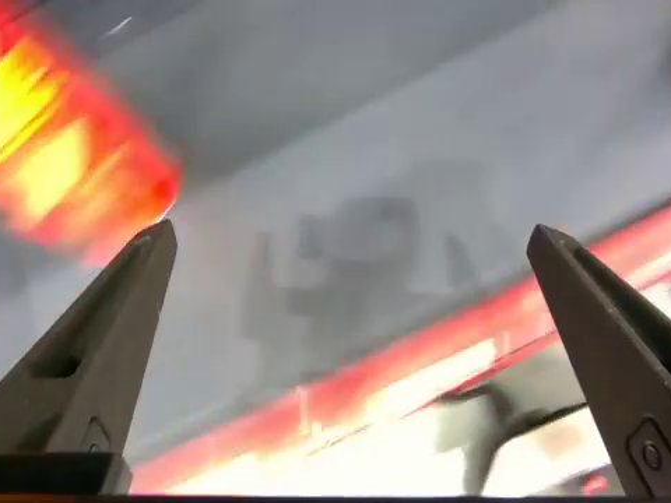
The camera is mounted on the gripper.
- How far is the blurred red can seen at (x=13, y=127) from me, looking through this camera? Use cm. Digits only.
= 17.7
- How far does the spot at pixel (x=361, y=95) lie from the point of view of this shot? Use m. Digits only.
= 0.296
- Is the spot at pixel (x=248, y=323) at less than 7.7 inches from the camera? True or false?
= false
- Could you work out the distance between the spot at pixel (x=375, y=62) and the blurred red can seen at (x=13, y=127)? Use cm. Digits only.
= 21.2
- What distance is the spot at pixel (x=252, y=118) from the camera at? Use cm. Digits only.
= 30.5
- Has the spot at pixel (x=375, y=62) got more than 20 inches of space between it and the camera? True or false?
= false
